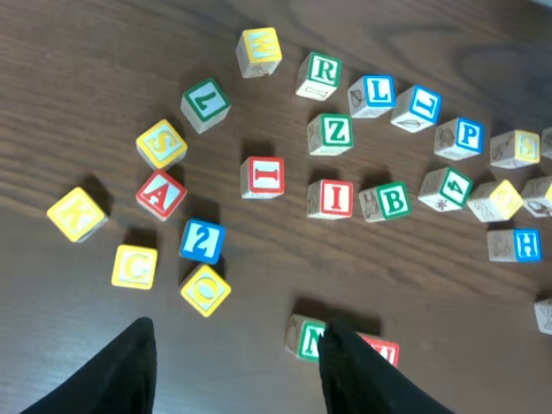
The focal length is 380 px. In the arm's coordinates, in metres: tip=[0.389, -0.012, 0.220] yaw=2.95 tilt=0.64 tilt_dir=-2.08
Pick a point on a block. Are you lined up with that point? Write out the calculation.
Block: pixel (77, 216)
Going straight down, the gripper lands at: (171, 286)
Error right in the image: about -0.072 m
Error up in the image: about 0.052 m
Image right, in the arm's axes = (cos(yaw), sin(yaw)) = (cos(2.95), sin(2.95)) = (-0.982, 0.190)
Image up, in the arm's axes = (-sin(yaw), cos(yaw)) = (-0.190, -0.982)
Move = error right * image right + error up * image up = -0.072 * (-0.982, 0.190) + 0.052 * (-0.190, -0.982) = (0.061, -0.065) m
Target = tip + move = (0.389, -0.012) + (0.061, -0.065) = (0.450, -0.077) m
Length of the move = sqrt(0.061^2 + (-0.065)^2) = 0.089 m
Lined up (within 0.02 m)? 0.089 >= 0.02, so no
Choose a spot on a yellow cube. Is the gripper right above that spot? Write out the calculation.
Yellow cube: pixel (205, 288)
Going straight down, the gripper lands at: (171, 286)
Error right in the image: about 0.024 m
Error up in the image: about 0.001 m
Image right, in the arm's axes = (cos(yaw), sin(yaw)) = (cos(2.95), sin(2.95)) = (-0.982, 0.190)
Image up, in the arm's axes = (-sin(yaw), cos(yaw)) = (-0.190, -0.982)
Move = error right * image right + error up * image up = 0.024 * (-0.982, 0.190) + 0.001 * (-0.190, -0.982) = (-0.024, 0.004) m
Target = tip + move = (0.389, -0.012) + (-0.024, 0.004) = (0.365, -0.008) m
Length of the move = sqrt((-0.024)^2 + 0.004^2) = 0.024 m
Lined up (within 0.02 m)? 0.024 >= 0.02, so no
